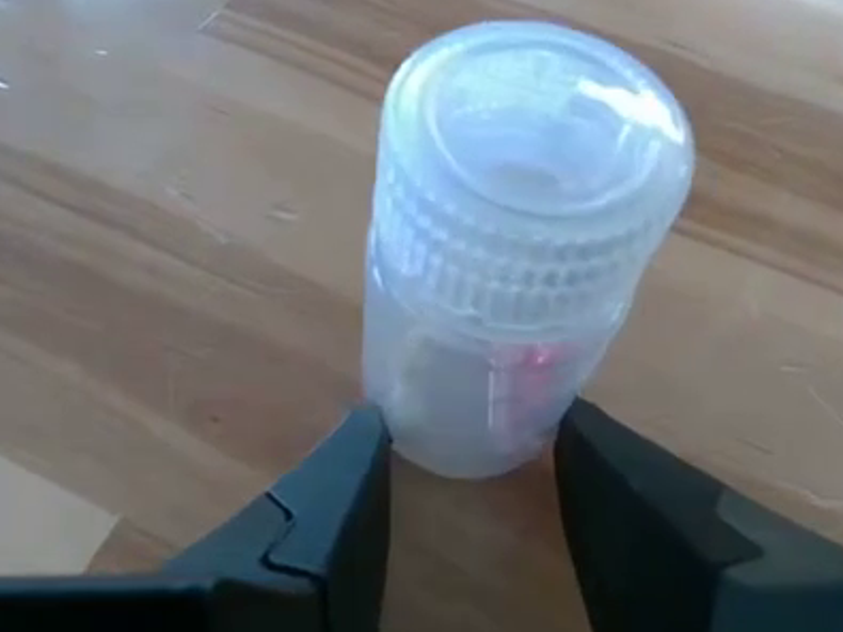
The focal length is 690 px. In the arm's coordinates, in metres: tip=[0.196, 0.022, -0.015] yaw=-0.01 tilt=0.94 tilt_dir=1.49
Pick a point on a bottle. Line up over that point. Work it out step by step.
Bottle: pixel (536, 148)
Going straight down, the gripper lands at: (481, 430)
Error right in the image ~ -0.002 m
Error up in the image ~ 0.009 m
Image right, in the arm's axes = (cos(yaw), sin(yaw)) = (cos(-0.01), sin(-0.01)) = (1.000, -0.010)
Image up, in the arm's axes = (-sin(yaw), cos(yaw)) = (0.010, 1.000)
Move = error right * image right + error up * image up = -0.002 * (1.000, -0.010) + 0.009 * (0.010, 1.000) = (-0.002, 0.009) m
Goal = tip + move = (0.196, 0.022) + (-0.002, 0.009) = (0.194, 0.031) m
Length of the move = sqrt((-0.002)**2 + 0.009**2) = 0.009 m
Lined up before the move (within 0.02 m)? 0.009 < 0.02, so yes
